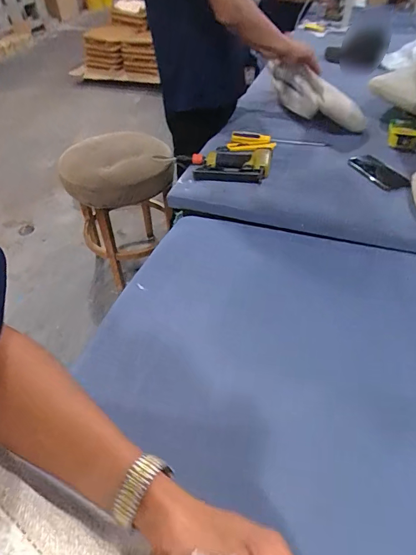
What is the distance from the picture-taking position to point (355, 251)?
844mm

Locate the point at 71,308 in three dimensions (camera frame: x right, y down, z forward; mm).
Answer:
(-721, 165, 1962)

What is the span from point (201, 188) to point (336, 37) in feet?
4.375

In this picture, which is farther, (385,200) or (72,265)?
(72,265)

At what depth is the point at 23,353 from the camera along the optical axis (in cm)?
33.5

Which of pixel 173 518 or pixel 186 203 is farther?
pixel 186 203

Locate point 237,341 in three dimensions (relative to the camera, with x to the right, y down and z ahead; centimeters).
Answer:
(5.9, 12.7, 74.3)

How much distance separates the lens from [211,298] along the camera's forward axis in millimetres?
818

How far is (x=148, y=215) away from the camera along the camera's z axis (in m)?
2.142

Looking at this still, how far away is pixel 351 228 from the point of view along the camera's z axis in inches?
33.92

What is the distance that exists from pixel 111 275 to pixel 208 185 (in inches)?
41.23

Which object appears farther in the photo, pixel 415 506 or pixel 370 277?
pixel 370 277

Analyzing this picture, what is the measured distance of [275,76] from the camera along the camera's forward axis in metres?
1.424

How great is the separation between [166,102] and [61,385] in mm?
1374

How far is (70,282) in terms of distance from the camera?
2.033 meters

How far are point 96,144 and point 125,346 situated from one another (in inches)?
46.36

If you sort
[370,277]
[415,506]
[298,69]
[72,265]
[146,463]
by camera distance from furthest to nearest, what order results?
[72,265], [298,69], [370,277], [415,506], [146,463]

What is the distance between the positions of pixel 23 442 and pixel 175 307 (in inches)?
18.99

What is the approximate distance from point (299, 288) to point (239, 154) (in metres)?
0.455

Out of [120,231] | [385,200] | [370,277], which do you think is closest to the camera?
[370,277]

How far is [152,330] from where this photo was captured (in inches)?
28.80

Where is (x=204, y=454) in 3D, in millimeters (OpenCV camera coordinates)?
(-6, 281, 589)

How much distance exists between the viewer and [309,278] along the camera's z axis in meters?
0.830
